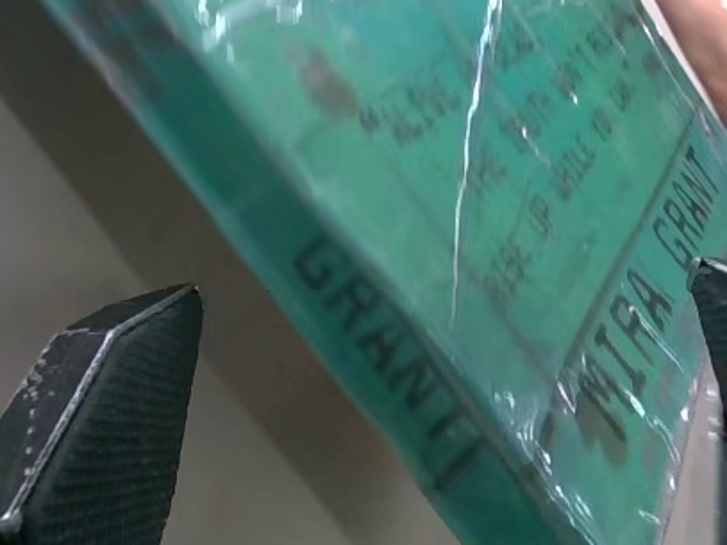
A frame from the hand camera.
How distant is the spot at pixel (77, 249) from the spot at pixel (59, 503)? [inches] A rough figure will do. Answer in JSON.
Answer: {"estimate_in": 2}
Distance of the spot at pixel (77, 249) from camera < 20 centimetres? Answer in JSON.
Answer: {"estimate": true}
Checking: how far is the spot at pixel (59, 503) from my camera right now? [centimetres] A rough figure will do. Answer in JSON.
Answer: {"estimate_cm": 6}
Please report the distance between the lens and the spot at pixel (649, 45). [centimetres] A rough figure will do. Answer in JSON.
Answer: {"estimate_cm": 20}
